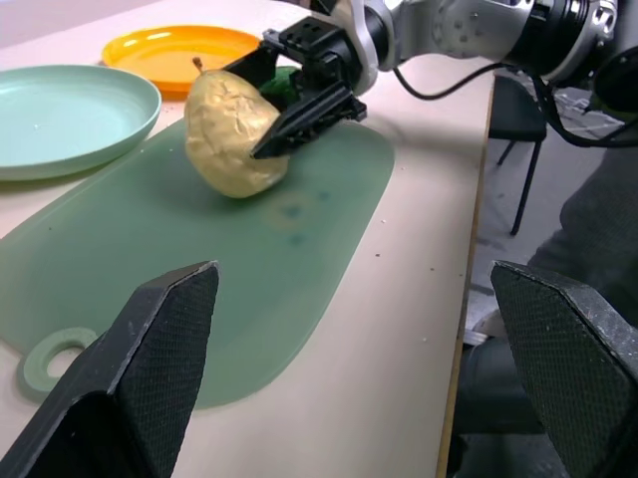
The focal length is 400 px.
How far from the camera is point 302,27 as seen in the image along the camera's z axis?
11.49 inches

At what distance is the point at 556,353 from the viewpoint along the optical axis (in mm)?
75

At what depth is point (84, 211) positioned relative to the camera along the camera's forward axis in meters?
0.270

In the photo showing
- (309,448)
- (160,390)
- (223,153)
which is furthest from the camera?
(223,153)

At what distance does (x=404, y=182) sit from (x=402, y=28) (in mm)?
121

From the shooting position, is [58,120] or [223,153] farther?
[58,120]

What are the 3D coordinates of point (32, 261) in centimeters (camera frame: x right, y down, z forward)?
(-17.1, 1.2, 23.3)

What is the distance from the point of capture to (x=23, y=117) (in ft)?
1.160

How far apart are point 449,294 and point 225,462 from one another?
0.505 feet

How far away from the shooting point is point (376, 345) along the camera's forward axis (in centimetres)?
21.0

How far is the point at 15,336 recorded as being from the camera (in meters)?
0.196

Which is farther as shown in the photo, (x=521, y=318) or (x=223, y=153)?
(x=223, y=153)

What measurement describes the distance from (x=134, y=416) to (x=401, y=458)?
0.142 metres

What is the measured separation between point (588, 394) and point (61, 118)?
1.408 ft

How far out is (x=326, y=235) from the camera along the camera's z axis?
10.61 inches

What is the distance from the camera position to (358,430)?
176 mm

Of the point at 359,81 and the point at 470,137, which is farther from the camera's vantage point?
the point at 470,137

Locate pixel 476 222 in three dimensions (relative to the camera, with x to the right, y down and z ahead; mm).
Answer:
(118, -14, 295)

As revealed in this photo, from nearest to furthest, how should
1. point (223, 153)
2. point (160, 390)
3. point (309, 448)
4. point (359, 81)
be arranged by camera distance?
point (160, 390) → point (309, 448) → point (223, 153) → point (359, 81)

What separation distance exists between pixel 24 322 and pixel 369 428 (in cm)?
18.2

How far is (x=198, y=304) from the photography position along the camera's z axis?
3.41 inches

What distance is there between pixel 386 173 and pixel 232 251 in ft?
0.494

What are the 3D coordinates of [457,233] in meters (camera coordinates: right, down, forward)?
(0.100, -0.005, 0.284)
